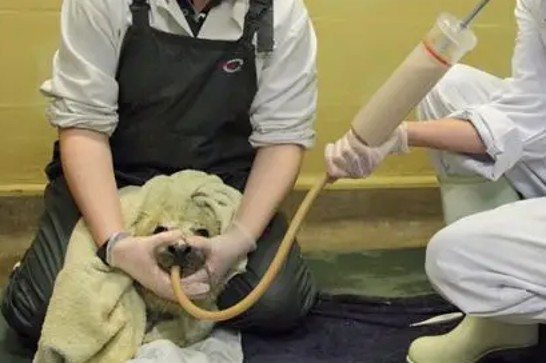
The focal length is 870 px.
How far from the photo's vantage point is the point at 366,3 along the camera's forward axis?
8.10 ft

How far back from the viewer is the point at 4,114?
7.87 feet

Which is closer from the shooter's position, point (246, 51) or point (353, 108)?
point (246, 51)

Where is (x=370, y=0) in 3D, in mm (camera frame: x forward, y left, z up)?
(2468, -280, 523)

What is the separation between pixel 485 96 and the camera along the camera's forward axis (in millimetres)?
1723

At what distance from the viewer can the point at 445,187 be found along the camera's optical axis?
1742 millimetres

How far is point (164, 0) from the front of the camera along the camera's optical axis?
1.60 meters

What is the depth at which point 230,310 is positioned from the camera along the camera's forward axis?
1.46m

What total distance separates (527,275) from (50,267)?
0.86 meters

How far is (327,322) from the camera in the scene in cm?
182

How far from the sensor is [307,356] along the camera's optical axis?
1659 mm

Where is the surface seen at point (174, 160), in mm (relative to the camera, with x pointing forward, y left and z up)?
(1750, 191, 42)

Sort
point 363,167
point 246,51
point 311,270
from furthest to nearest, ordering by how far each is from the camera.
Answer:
1. point 311,270
2. point 246,51
3. point 363,167

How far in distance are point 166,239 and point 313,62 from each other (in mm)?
445

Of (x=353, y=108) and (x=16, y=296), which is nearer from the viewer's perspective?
(x=16, y=296)

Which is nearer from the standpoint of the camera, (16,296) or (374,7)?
(16,296)

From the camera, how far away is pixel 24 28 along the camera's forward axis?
92.4 inches

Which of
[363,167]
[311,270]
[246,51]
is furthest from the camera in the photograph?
[311,270]

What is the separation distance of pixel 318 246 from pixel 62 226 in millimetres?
855

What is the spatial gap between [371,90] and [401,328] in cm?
93

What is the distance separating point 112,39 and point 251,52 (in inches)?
9.9

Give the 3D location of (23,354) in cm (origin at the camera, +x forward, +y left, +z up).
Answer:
(169, 45, -31)

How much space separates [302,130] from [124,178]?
37cm
